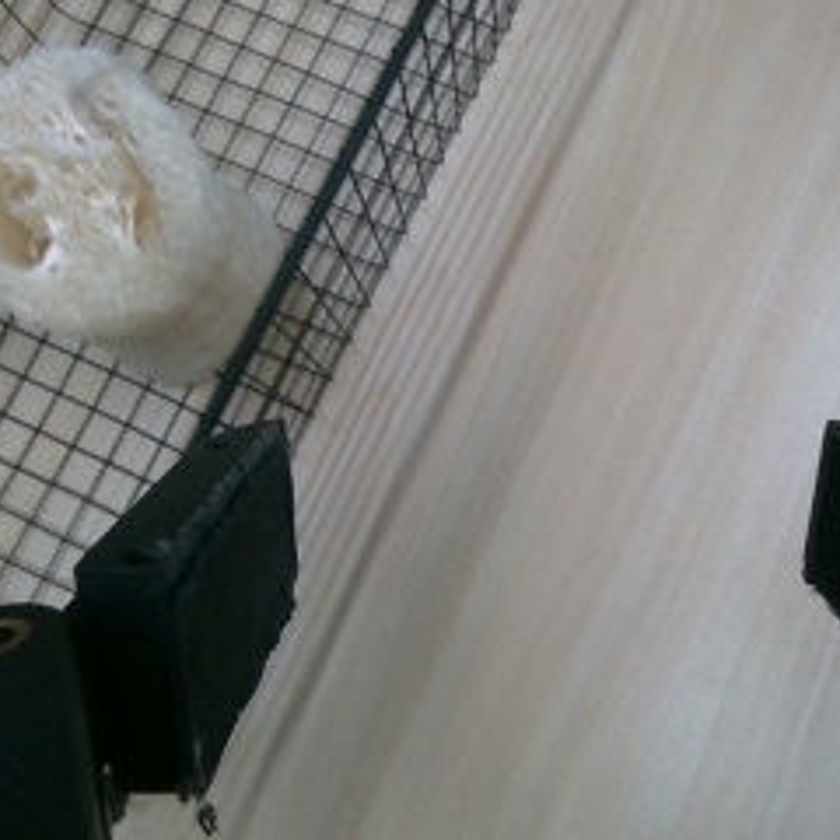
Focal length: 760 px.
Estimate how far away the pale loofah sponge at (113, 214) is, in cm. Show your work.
True span: about 5.6 cm
Edge pixels: (14, 314), (190, 138)
Span in the image = sqrt((190 - 14)^2 + (314 - 138)^2) = 249 px
Depth = focal length * true span / span in the image = 760 * 5.6 / 249 = 17.1 cm
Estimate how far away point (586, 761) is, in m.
0.221
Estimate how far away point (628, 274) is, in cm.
24.2
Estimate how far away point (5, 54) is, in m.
0.257
